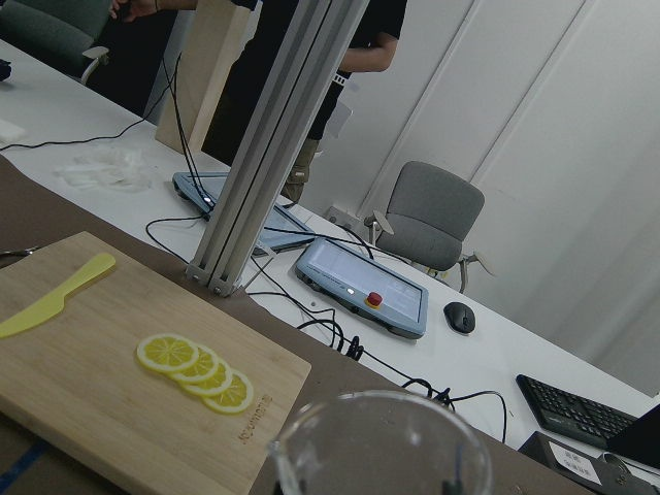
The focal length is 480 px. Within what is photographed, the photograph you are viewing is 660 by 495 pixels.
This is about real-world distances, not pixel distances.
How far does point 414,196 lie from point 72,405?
5.909 feet

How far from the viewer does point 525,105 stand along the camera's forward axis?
86.95 inches

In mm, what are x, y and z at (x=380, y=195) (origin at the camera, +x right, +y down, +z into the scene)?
(256, -266, 2505)

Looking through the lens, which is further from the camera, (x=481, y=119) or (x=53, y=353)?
(x=481, y=119)

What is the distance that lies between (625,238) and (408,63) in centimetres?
135.5

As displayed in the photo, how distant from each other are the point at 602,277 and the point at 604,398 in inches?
58.44

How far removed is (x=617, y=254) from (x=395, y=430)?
8.201 ft

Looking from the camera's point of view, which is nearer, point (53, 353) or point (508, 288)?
point (53, 353)

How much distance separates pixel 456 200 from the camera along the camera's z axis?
2.09 meters

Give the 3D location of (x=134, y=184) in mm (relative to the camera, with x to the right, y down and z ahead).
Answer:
(-409, -129, 993)

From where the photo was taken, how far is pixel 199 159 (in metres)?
1.28

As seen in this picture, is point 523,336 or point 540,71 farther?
point 540,71

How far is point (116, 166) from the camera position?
97.5 centimetres

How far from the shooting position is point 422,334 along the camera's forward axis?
3.136 ft

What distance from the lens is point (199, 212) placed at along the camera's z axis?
1.02 m

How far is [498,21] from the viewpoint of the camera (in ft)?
6.94

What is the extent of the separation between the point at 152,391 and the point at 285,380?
14.6 centimetres

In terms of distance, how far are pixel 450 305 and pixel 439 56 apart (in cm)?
149.4

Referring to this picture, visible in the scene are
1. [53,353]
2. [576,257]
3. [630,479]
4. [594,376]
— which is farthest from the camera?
[576,257]

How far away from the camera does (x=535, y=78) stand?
216.9 centimetres

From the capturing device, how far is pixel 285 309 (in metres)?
0.86

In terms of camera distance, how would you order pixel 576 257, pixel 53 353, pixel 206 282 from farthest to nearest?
pixel 576 257 → pixel 206 282 → pixel 53 353

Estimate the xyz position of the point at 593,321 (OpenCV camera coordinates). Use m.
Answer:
(1.304, 0.375, 2.369)
